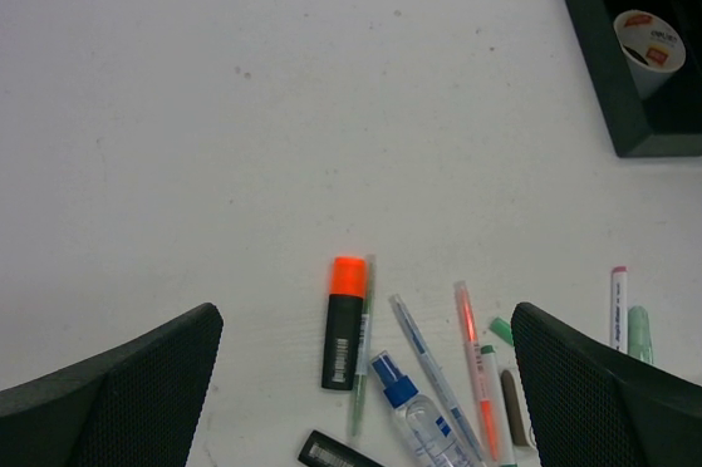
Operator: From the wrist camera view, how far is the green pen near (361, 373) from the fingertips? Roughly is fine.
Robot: About 23 cm
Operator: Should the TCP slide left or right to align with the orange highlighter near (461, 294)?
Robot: Right
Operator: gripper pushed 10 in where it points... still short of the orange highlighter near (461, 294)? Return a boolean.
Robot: False
